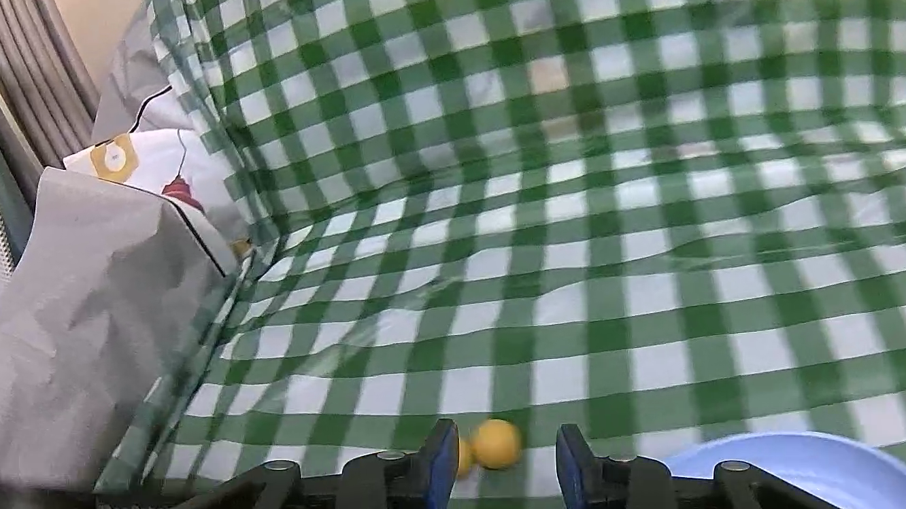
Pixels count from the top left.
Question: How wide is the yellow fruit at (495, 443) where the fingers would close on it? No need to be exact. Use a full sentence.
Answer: The width across the yellow fruit at (495, 443) works out to 3 cm.

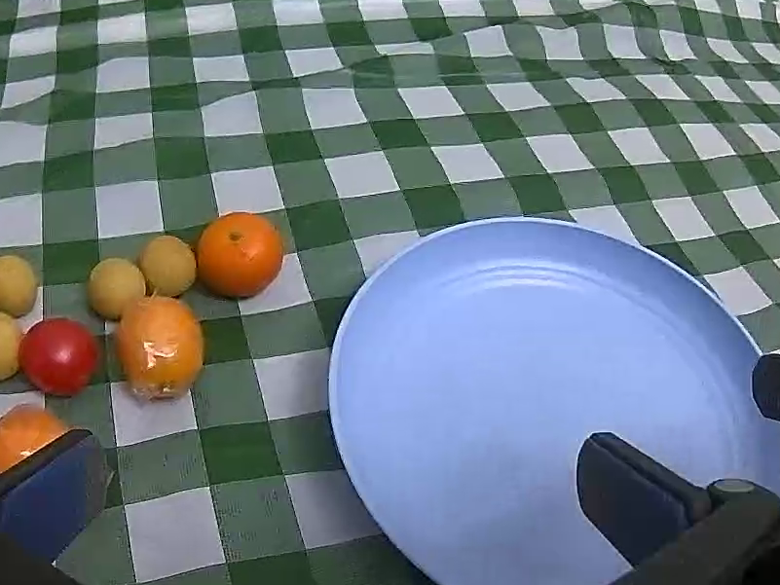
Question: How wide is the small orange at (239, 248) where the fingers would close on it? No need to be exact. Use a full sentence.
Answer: The width across the small orange at (239, 248) works out to 4 cm.

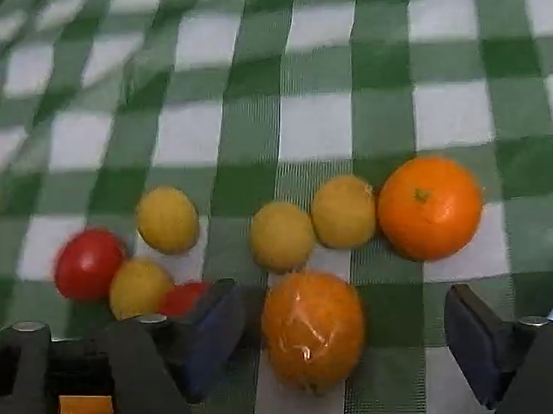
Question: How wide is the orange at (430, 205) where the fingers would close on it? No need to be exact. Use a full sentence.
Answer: The width across the orange at (430, 205) works out to 4 cm.

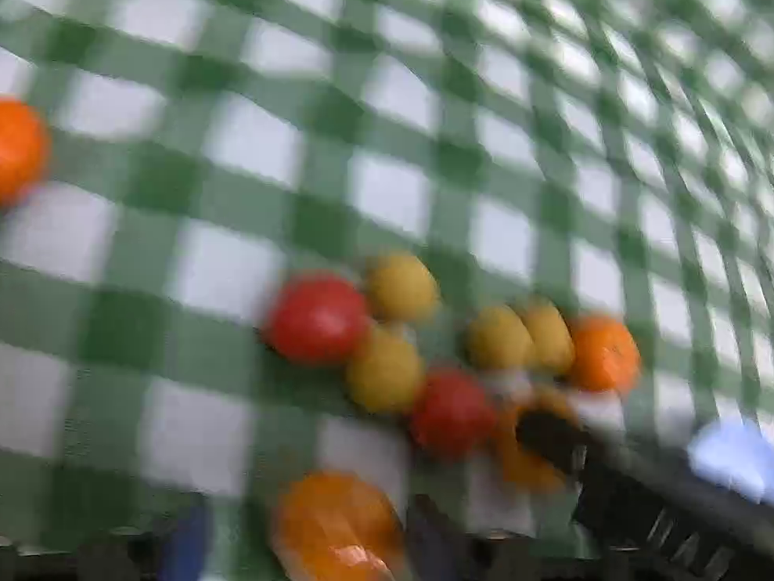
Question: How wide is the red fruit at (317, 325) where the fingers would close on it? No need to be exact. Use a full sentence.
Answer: The width across the red fruit at (317, 325) works out to 3 cm.

